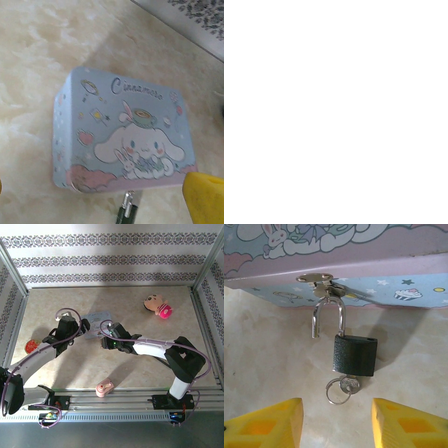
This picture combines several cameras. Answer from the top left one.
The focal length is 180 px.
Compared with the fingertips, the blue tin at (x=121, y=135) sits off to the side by 3 centimeters to the right.
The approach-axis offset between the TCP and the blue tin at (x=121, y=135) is 10 centimeters.
